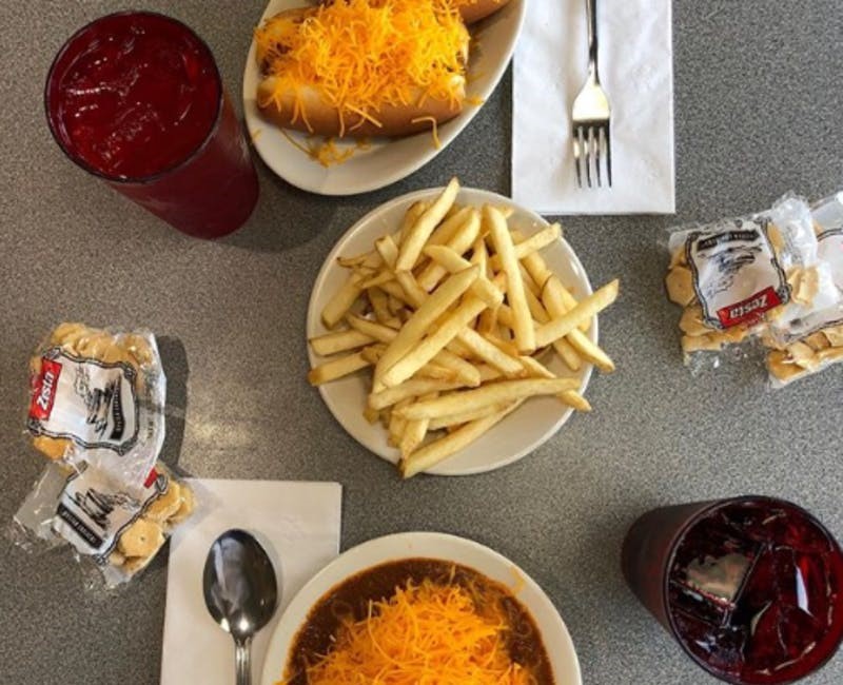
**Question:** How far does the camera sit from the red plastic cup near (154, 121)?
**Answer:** 63.6 cm.

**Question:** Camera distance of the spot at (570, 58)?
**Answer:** 73.4 cm.

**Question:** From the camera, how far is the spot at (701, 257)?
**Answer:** 69.5 cm.

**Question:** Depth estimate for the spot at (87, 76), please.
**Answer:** 63.9 cm.

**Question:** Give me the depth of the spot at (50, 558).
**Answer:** 71.0 cm.

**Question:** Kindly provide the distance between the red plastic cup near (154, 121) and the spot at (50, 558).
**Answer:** 25.9 cm.

